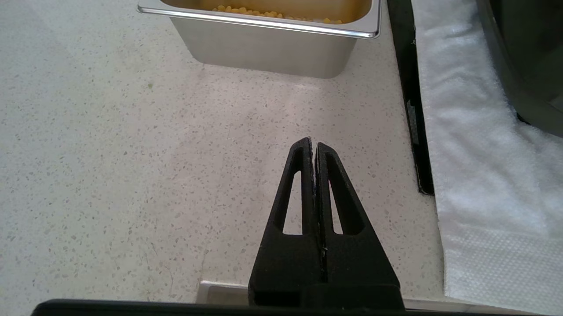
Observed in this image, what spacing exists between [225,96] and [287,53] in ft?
0.280

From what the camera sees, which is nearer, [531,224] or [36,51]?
[531,224]

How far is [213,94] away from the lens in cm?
33.1

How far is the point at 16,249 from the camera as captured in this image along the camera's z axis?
0.851 ft

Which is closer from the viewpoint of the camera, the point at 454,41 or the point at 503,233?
the point at 503,233

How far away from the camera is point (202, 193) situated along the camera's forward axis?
0.905 feet

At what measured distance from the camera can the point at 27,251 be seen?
25.9 cm

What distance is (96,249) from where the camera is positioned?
25.7cm

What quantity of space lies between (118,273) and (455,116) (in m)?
0.371

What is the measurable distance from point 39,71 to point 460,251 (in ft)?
1.672

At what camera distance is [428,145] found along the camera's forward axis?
29.5cm

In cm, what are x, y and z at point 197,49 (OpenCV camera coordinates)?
(-9.8, -13.0, 32.5)

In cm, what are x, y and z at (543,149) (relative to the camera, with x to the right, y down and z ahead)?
(26.5, -1.3, 28.6)

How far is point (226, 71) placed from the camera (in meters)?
0.347

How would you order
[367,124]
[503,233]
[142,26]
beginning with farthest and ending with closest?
[142,26] → [367,124] → [503,233]

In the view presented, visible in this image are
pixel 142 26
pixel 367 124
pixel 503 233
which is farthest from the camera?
pixel 142 26

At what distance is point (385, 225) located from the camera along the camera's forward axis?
0.857 ft

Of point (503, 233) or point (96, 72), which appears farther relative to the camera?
point (96, 72)

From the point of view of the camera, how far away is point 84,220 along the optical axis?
0.268m

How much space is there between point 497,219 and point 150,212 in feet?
1.056

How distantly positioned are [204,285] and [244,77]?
0.231m

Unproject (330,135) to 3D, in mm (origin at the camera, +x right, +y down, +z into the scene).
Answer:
(51, -29, 304)

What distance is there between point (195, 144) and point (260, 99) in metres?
0.090
